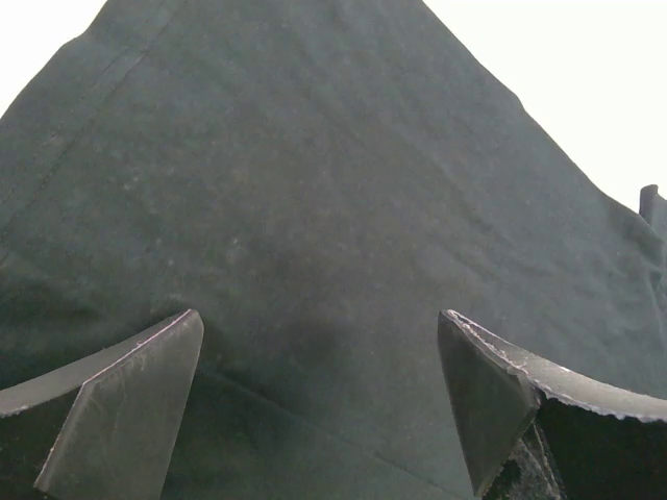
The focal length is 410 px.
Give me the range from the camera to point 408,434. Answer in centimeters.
I'd estimate 19.3cm.
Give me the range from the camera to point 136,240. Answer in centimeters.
I'd estimate 14.6cm.
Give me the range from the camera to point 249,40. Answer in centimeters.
I'd estimate 18.3cm.
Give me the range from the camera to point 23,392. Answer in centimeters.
I'd estimate 7.7cm.
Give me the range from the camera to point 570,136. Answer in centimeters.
I'd estimate 31.5cm.
